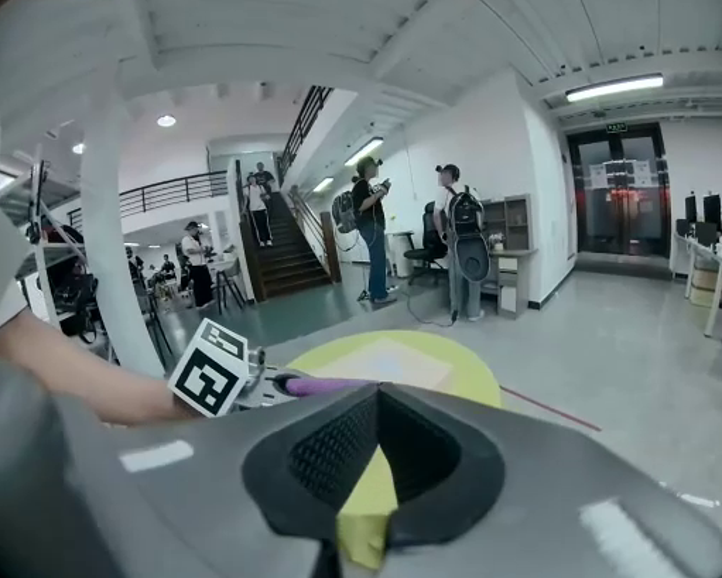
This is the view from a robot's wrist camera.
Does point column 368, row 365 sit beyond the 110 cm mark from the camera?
No.
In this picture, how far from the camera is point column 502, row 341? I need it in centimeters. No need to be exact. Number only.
168
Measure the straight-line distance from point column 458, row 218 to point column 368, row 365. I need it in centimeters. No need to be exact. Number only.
187
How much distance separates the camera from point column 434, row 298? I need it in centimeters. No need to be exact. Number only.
255
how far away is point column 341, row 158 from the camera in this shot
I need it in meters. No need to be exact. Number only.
3.99
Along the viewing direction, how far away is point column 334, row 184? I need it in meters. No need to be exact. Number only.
4.60
